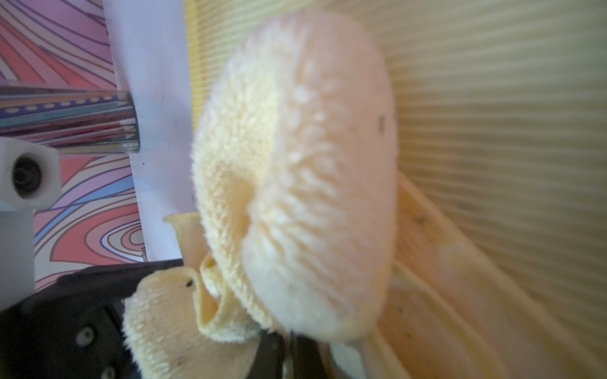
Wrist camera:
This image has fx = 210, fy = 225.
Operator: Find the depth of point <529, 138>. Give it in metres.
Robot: 0.041 m
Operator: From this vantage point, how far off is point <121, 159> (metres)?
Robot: 0.446 m
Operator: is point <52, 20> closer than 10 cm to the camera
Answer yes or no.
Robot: no
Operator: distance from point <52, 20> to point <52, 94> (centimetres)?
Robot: 21.2 cm
